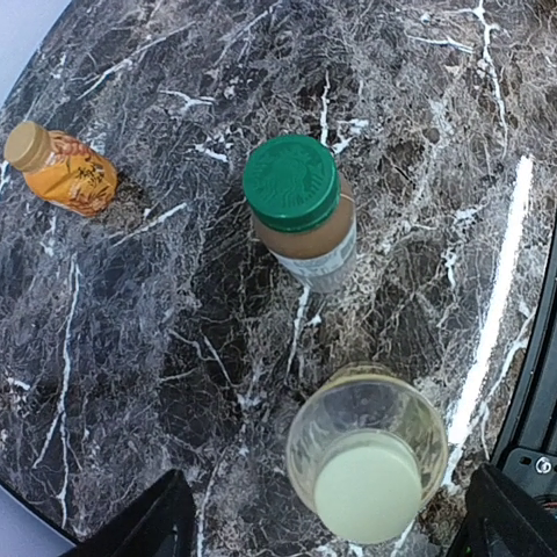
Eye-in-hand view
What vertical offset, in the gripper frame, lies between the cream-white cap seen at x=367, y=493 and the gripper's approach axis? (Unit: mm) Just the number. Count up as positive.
-2
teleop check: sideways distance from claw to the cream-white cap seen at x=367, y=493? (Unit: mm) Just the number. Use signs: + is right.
+9
